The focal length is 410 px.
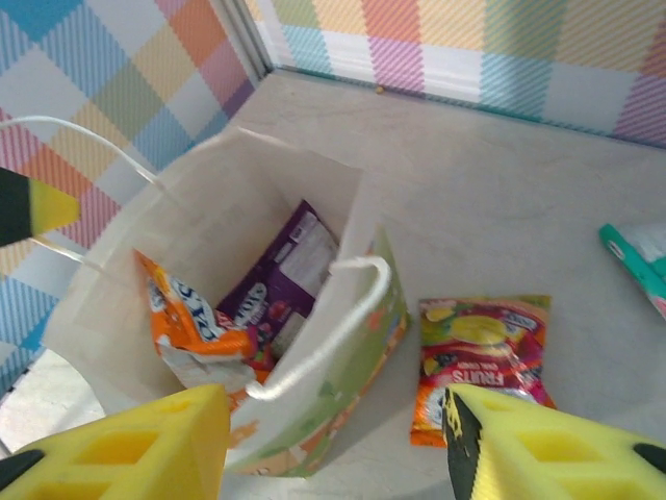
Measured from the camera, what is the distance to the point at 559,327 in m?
0.419

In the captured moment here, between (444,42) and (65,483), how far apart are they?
614 mm

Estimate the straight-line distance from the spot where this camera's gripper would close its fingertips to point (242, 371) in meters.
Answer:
0.200

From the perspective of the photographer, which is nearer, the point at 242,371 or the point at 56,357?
the point at 242,371

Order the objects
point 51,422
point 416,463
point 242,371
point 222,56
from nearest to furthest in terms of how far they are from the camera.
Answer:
1. point 242,371
2. point 416,463
3. point 51,422
4. point 222,56

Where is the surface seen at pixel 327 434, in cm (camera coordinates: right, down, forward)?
(-0.1, 15.9, 35.4)

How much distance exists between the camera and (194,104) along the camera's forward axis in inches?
28.54

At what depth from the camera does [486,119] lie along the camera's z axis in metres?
0.575

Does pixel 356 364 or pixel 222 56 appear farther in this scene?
pixel 222 56

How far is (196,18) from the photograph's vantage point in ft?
2.187

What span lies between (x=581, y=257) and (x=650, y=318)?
8.5 cm

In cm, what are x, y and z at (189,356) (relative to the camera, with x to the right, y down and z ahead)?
(-9.2, 7.0, 27.0)

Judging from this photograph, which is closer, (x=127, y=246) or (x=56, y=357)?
(x=127, y=246)

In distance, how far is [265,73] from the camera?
803 mm

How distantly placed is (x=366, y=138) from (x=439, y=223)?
0.624 feet

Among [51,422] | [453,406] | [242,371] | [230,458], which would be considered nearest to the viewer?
[453,406]

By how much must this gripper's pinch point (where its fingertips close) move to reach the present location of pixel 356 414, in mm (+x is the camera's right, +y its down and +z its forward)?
(28, 137, 338)

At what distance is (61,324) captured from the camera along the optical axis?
0.855ft

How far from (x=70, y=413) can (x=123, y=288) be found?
34.6 centimetres

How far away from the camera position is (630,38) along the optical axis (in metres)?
0.425

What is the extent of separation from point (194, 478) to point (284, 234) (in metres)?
0.294

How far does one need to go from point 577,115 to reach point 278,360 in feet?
1.598

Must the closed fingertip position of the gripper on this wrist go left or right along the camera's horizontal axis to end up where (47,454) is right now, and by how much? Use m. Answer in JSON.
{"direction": "left", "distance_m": 0.045}

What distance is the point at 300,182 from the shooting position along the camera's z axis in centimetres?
32.3

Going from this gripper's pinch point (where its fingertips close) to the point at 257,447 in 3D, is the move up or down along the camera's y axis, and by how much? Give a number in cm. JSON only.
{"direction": "down", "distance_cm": 8.2}

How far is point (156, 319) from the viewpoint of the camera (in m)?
0.280

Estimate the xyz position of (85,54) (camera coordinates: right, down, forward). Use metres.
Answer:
(-0.331, -0.269, 0.553)
